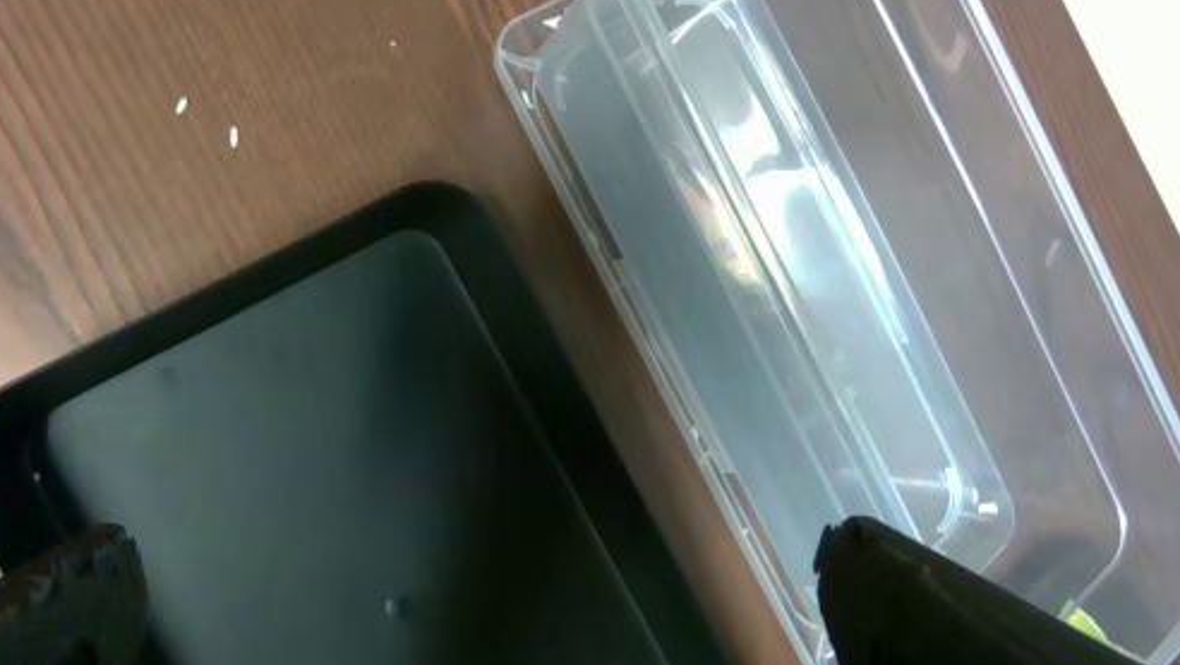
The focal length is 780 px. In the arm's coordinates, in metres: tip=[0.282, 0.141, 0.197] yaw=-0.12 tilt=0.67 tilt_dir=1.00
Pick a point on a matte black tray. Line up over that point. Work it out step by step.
Matte black tray: at (329, 430)
Going straight down, the gripper lands at: (289, 448)
Gap right in the image ≈ 0.014 m
Gap up in the image ≈ 0.006 m
Image right, in the arm's axes = (cos(yaw), sin(yaw)) = (cos(-0.12), sin(-0.12)) = (0.993, -0.120)
Image up, in the arm's axes = (-sin(yaw), cos(yaw)) = (0.120, 0.993)
Move = gap right · image right + gap up · image up = 0.014 · (0.993, -0.120) + 0.006 · (0.120, 0.993) = (0.015, 0.004) m
Target = tip + move = (0.282, 0.141) + (0.015, 0.004) = (0.297, 0.145) m
Distance to move = √(0.015² + 0.004²) = 0.016 m
Lined up already (within 0.02 m)? 0.016 < 0.02, so yes
